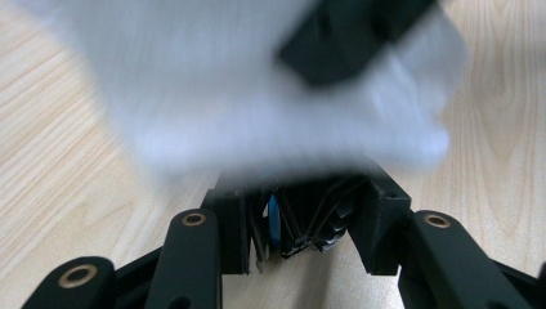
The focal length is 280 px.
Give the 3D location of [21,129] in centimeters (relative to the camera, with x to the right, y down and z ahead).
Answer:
(-15.0, -1.5, 16.5)

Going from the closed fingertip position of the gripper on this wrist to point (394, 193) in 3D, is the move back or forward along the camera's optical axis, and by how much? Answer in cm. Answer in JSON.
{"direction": "back", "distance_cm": 5.0}

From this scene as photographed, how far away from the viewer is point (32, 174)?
0.15 m

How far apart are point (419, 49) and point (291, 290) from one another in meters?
0.19

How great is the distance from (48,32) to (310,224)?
0.872 feet

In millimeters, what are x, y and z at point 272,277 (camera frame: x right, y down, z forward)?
(0, 51, 117)

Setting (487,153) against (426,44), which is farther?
(426,44)

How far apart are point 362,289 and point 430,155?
0.267 ft

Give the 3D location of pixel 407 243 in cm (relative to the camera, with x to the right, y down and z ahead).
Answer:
(3.1, 2.1, 6.4)

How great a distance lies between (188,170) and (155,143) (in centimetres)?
2.9

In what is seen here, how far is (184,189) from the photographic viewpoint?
141 mm

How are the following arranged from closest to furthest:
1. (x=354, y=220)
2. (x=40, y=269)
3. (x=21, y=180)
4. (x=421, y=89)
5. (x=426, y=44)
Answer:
(x=354, y=220) < (x=40, y=269) < (x=21, y=180) < (x=421, y=89) < (x=426, y=44)

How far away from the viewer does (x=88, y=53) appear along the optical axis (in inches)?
8.07

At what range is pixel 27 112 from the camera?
173 millimetres

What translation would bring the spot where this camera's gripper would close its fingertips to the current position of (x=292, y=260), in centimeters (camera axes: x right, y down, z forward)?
(-0.1, 3.8, 0.7)

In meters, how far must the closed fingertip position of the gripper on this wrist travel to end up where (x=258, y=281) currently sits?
0.05

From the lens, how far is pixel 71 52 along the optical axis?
0.677ft

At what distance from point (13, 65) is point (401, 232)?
267 mm

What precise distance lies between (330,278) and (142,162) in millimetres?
111

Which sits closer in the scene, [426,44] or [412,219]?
[412,219]

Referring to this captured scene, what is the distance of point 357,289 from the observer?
0.11 m

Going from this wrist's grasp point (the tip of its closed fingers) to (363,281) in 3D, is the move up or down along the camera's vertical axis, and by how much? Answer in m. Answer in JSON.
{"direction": "down", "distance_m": 0.045}

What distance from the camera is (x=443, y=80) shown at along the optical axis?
0.598ft

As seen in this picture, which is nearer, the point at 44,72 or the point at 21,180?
the point at 21,180

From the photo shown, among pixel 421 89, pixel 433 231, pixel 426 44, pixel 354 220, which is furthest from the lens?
pixel 426 44

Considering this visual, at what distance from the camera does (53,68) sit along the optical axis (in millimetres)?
196

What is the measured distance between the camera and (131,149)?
15.5 cm
